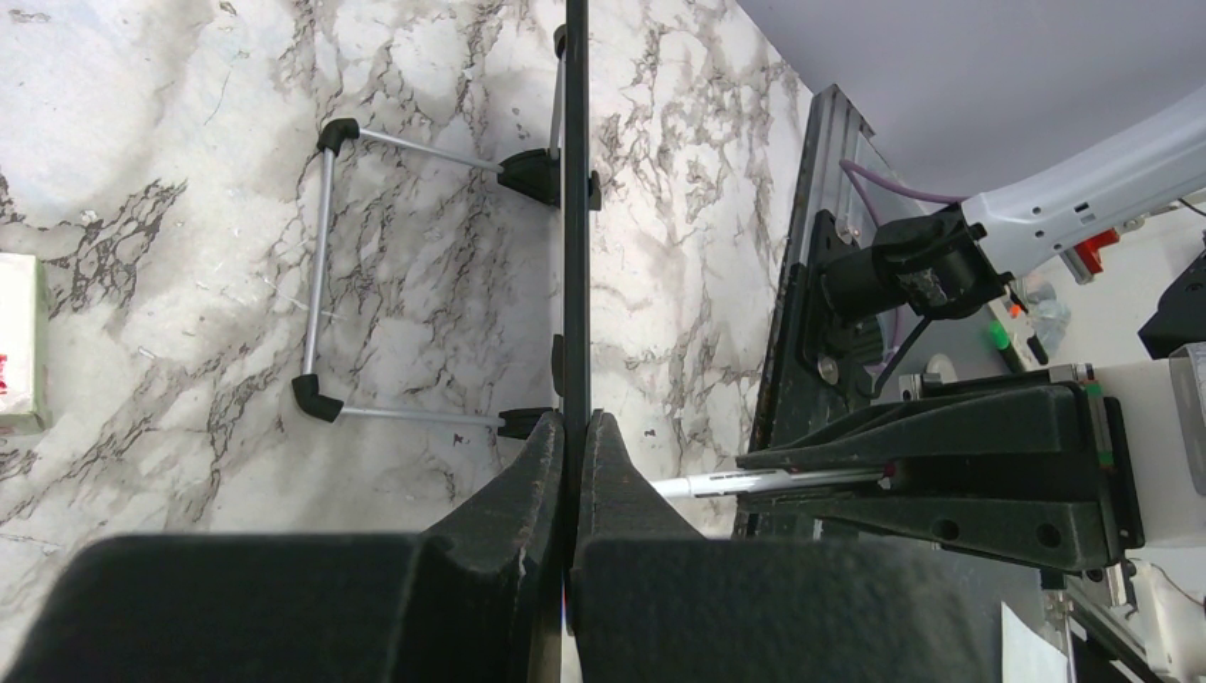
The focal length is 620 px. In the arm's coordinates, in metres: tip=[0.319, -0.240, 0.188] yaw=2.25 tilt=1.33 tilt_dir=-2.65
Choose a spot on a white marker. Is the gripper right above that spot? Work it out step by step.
White marker: at (747, 480)
Going straight down, the gripper lands at: (358, 513)
Offset right in the image ≈ 0.123 m
Offset up in the image ≈ 0.010 m
Image right, in the arm's axes = (cos(yaw), sin(yaw)) = (cos(2.25), sin(2.25)) = (-0.628, 0.778)
Image up, in the arm's axes = (-sin(yaw), cos(yaw)) = (-0.778, -0.628)
Move = offset right × image right + offset up × image up = 0.123 × (-0.628, 0.778) + 0.010 × (-0.778, -0.628) = (-0.085, 0.089) m
Target = tip + move = (0.319, -0.240) + (-0.085, 0.089) = (0.234, -0.151) m
Length of the move = √((-0.085)² + 0.089²) = 0.123 m
Lined up (within 0.02 m)? 0.123 ≥ 0.02, so no
